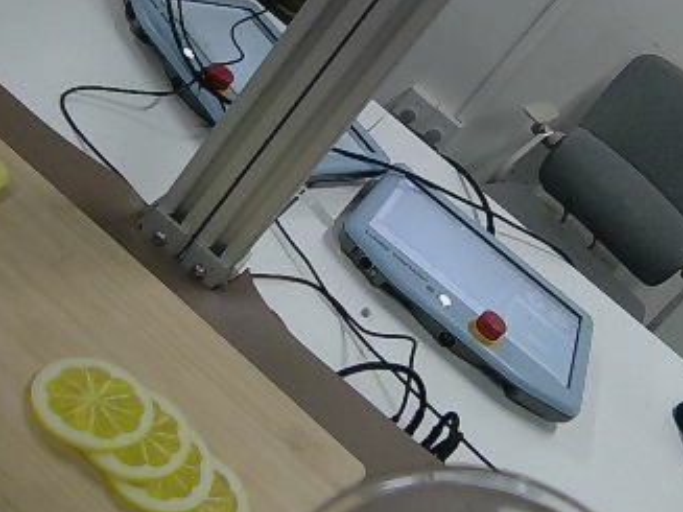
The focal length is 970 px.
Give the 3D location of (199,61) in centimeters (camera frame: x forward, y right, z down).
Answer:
(98.2, -14.6, -20.0)

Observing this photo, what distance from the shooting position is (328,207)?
1012 millimetres

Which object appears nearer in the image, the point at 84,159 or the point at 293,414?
the point at 293,414

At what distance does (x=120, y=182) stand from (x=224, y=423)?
0.193 m

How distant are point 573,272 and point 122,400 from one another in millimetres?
902

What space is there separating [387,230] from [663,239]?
4.560 ft

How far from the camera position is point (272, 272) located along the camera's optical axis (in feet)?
2.854

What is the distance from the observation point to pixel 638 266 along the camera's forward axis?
2240 mm

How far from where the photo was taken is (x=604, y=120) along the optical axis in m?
2.281

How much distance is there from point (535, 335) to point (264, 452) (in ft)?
1.797

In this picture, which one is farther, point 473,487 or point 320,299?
point 320,299

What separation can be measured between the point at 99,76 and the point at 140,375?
0.486 metres

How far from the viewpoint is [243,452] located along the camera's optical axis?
0.521m

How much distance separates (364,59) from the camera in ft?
1.725

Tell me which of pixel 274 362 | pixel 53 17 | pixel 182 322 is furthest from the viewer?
pixel 53 17

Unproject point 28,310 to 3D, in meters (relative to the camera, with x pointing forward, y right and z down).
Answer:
(0.499, -0.159, 0.027)

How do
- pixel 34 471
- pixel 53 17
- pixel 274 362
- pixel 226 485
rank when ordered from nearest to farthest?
1. pixel 34 471
2. pixel 226 485
3. pixel 274 362
4. pixel 53 17

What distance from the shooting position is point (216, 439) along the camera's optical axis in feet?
1.690

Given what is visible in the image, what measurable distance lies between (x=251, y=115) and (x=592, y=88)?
6.539ft

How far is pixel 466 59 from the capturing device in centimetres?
247.0

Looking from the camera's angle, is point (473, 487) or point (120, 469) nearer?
point (473, 487)

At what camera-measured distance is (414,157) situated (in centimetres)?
123.0

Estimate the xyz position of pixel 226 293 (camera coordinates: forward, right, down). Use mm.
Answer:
(616, -72, 23)
